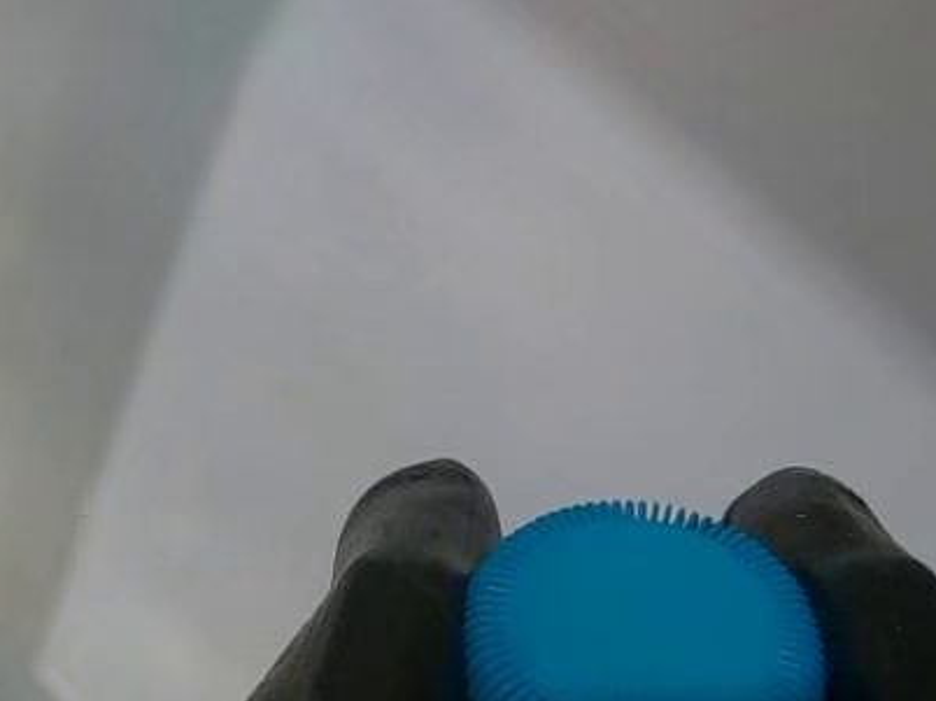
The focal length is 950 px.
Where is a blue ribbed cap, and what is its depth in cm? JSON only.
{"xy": [646, 674], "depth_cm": 6.8}
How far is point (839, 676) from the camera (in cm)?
6.9
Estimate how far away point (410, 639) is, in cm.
6.5
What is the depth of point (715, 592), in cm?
7.4
